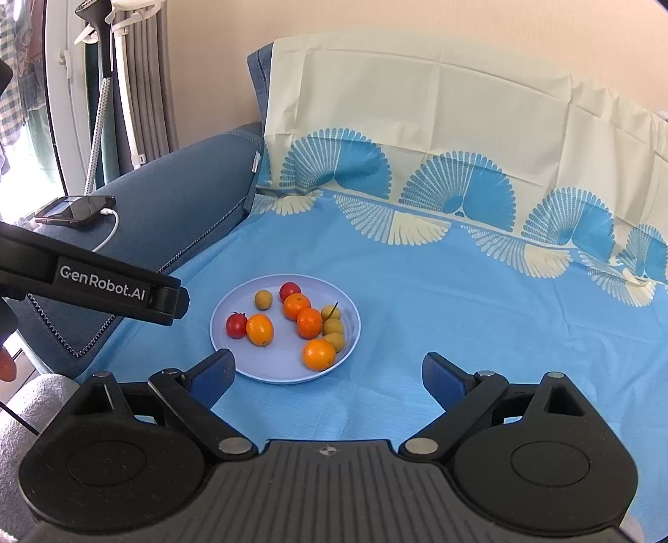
Along the viewing direction, how far away is the spot at (203,28)?
Answer:
Approximately 0.731 m.
the depth at the spot at (442,334)?
Answer:
Roughly 0.417 m.
How much further away from here is the spot at (118,252) than the spot at (483,388)?
Answer:
The spot at (118,252) is farther by 0.279 m.
How long would a straight line from the spot at (590,251) to the spot at (203,28) be?
Answer:
About 1.271 m, straight-line.
Depth to the spot at (96,339), please.
Answer:
0.319 m.
Give me the range from the camera to the spot at (590,251).
Answer:
0.568 m or so.
Find the depth of the spot at (216,152).
Answer:
It's roughly 0.612 m from the lens.
